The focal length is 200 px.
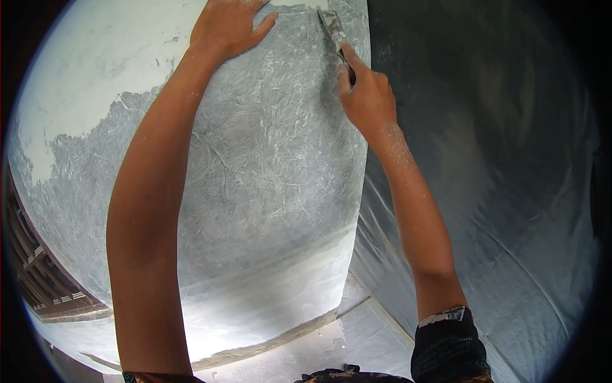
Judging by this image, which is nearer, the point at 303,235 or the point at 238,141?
the point at 238,141

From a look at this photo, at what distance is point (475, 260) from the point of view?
0.366 metres

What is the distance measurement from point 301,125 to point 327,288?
0.709 m

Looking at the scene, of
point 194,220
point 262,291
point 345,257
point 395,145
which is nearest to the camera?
point 395,145

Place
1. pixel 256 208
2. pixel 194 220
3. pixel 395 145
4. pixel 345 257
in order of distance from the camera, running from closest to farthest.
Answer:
pixel 395 145 → pixel 194 220 → pixel 256 208 → pixel 345 257

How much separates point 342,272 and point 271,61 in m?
0.764

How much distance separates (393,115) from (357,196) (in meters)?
0.308

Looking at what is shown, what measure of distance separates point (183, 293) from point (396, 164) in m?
0.575

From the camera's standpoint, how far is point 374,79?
216 mm

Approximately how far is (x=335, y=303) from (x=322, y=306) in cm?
12.7

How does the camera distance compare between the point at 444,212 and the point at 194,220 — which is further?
the point at 444,212

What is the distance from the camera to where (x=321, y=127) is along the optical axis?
1.173 feet

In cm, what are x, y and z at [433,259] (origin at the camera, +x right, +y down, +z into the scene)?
(19.0, 9.3, 23.4)

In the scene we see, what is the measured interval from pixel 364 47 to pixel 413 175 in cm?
27.1

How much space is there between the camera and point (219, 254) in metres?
0.406

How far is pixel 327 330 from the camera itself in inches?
50.32

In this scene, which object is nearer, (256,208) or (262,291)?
(256,208)

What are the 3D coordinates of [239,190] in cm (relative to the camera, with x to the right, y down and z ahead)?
(-12.2, -1.1, 35.0)

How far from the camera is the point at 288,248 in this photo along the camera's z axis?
1.660ft

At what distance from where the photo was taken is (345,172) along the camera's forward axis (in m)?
0.452

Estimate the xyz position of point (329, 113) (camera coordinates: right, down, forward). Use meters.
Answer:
(0.045, -0.155, 0.345)

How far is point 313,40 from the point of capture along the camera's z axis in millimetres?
252

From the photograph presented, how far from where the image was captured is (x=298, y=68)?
10.74 inches
